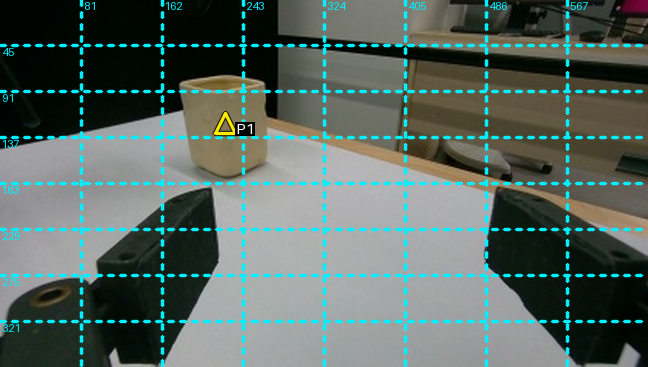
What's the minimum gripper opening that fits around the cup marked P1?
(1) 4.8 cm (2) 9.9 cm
2
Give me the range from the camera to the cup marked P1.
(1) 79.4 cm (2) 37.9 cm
2
